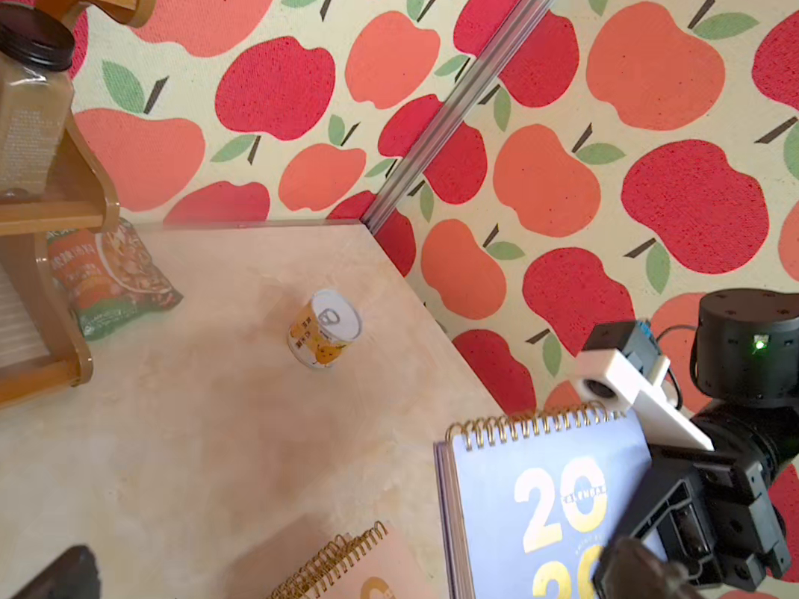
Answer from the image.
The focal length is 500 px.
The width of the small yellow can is 0.091 meters.
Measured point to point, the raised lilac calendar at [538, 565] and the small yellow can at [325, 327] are 0.369 meters apart.
